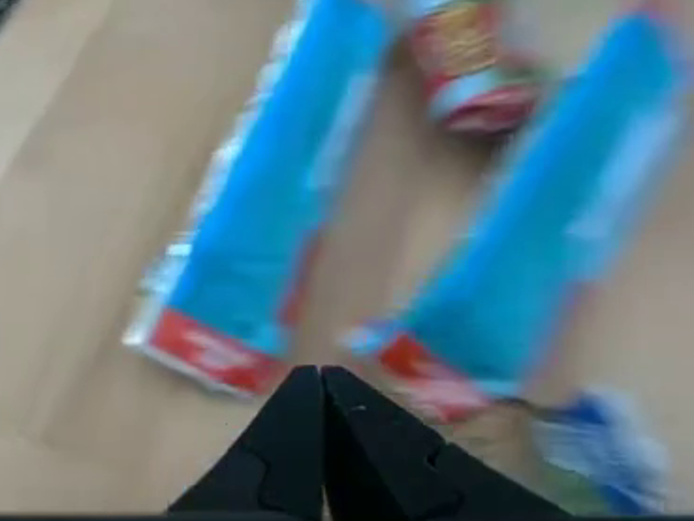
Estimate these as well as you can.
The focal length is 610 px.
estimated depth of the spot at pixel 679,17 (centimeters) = 21.0
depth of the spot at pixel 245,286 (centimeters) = 15.4
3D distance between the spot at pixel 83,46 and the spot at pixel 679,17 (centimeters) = 20.5
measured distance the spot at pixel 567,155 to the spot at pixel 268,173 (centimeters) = 7.4
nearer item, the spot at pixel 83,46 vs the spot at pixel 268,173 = spot at pixel 268,173
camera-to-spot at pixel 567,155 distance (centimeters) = 15.5
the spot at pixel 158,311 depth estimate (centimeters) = 15.1
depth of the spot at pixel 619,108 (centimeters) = 16.6
